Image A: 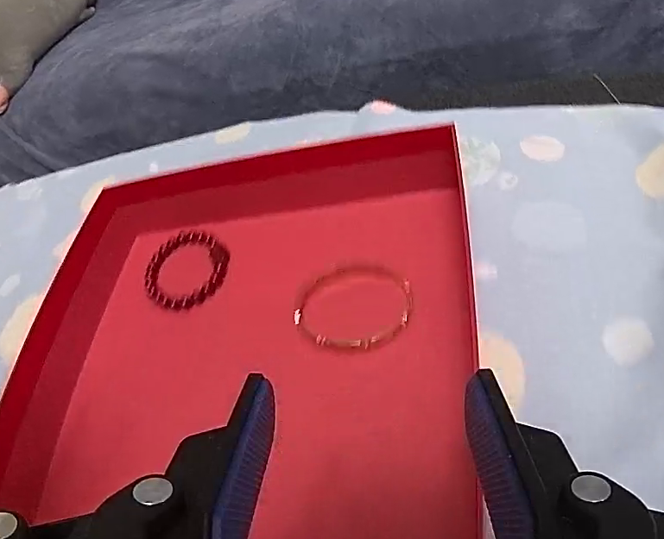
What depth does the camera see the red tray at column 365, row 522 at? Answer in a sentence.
The distance from the camera to the red tray at column 365, row 522 comes out to 20.5 centimeters.
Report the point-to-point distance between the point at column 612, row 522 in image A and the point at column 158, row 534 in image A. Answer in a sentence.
Measured point to point, the point at column 612, row 522 in image A and the point at column 158, row 534 in image A are 6.8 centimeters apart.
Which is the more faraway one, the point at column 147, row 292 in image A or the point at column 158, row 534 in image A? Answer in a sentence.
Comparing how far the point at column 147, row 292 in image A and the point at column 158, row 534 in image A are from the camera, the farther is the point at column 147, row 292 in image A.
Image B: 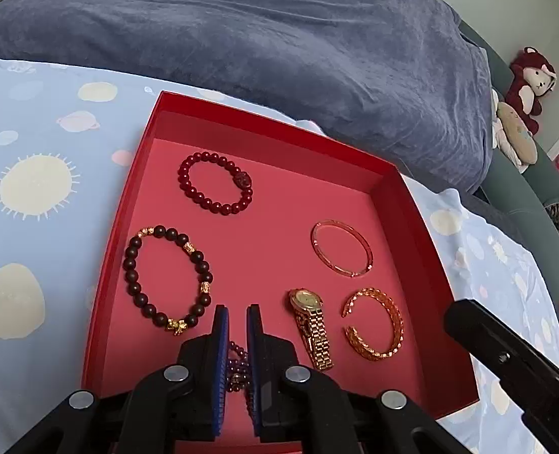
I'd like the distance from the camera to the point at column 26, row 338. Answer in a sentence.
The camera depth at the point at column 26, row 338 is 11.8 centimeters.
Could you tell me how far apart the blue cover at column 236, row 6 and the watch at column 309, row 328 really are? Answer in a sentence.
Going straight from the blue cover at column 236, row 6 to the watch at column 309, row 328 covers 100.7 centimeters.
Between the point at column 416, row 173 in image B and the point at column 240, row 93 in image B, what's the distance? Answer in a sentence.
The real-world distance between the point at column 416, row 173 in image B and the point at column 240, row 93 in image B is approximately 47.8 centimeters.
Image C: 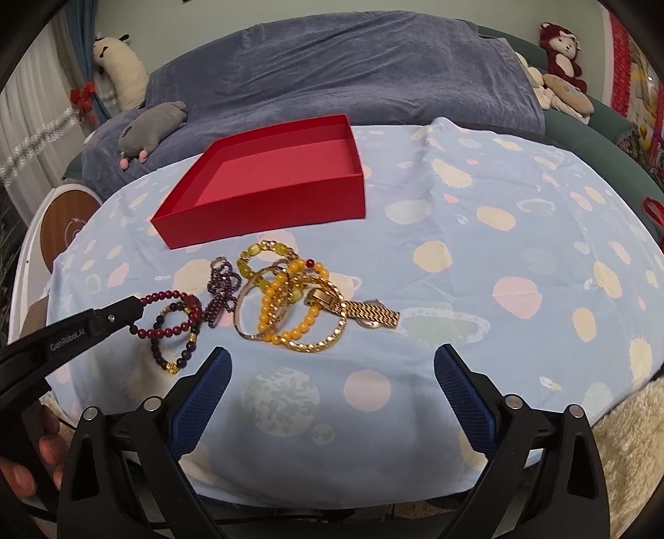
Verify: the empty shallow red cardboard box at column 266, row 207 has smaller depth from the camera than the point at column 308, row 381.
no
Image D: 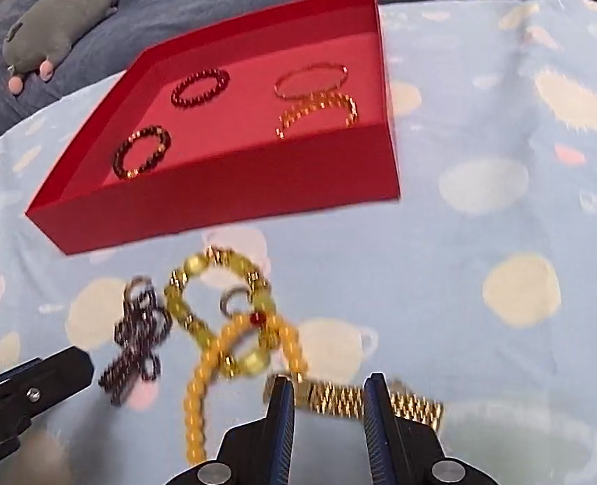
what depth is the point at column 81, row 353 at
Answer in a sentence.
The picture puts the point at column 81, row 353 at a depth of 16.9 centimeters.
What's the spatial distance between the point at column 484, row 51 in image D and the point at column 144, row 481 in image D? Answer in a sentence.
The vector from the point at column 484, row 51 in image D to the point at column 144, row 481 in image D has a length of 37.2 centimeters.
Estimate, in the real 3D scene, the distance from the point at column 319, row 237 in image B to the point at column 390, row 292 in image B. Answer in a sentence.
As the crow flies, the point at column 319, row 237 in image B to the point at column 390, row 292 in image B is 8.2 centimeters.
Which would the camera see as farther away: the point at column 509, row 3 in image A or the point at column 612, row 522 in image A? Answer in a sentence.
Of the two, the point at column 509, row 3 in image A and the point at column 612, row 522 in image A, the farther is the point at column 509, row 3 in image A.
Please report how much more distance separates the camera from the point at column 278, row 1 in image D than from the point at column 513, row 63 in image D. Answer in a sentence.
The range offset of the point at column 278, row 1 in image D beyond the point at column 513, row 63 in image D is 55.5 centimeters.
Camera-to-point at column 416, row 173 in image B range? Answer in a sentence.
The camera depth at the point at column 416, row 173 in image B is 45.8 centimeters.
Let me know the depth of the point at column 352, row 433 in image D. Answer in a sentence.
The estimated depth of the point at column 352, row 433 in image D from the camera is 14.9 centimeters.
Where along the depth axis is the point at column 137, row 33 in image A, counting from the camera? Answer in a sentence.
The range from the camera to the point at column 137, row 33 in image A is 91.0 centimeters.
